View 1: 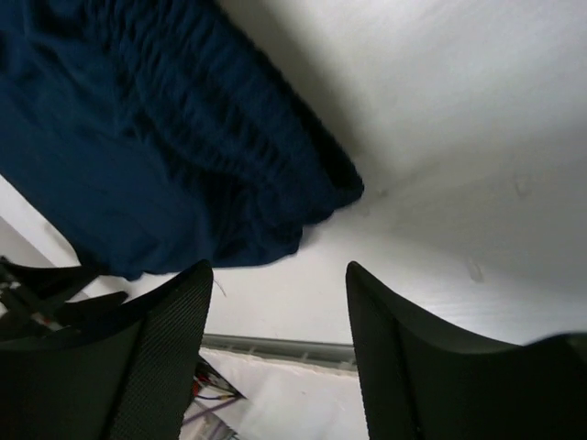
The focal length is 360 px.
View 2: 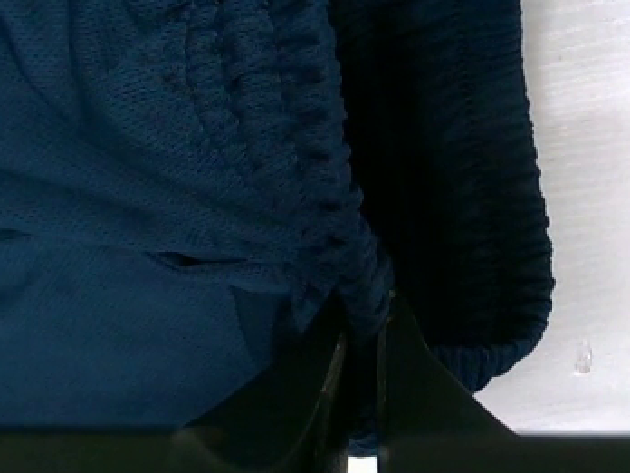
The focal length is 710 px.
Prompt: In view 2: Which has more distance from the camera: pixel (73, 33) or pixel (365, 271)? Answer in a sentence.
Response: Depth comparison of pixel (365, 271) and pixel (73, 33): the farther is pixel (73, 33).

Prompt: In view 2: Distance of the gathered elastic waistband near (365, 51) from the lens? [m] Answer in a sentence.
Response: The gathered elastic waistband near (365, 51) appears at a camera distance of 0.163 meters.

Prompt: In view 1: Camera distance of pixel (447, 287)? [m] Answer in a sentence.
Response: The z-distance from the camera to pixel (447, 287) is 0.166 meters.

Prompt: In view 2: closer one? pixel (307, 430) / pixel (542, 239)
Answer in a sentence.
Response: For pixel (307, 430) versus pixel (542, 239), closer to the camera is pixel (307, 430).

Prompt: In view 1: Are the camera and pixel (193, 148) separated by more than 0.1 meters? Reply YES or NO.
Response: YES.

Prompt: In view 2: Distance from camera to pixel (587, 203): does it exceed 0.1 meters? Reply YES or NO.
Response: YES.

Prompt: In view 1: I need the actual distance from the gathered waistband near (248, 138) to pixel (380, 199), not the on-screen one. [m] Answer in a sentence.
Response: The vector from the gathered waistband near (248, 138) to pixel (380, 199) has a length of 0.061 meters.

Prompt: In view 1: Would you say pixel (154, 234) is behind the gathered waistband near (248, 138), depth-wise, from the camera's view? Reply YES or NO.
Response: YES.

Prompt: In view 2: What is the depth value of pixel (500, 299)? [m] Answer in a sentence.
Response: From where the picture was taken, pixel (500, 299) is about 0.172 meters away.

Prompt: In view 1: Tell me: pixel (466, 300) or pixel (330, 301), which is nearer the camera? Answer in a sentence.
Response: Between pixel (466, 300) and pixel (330, 301), the one closer to the camera is pixel (466, 300).

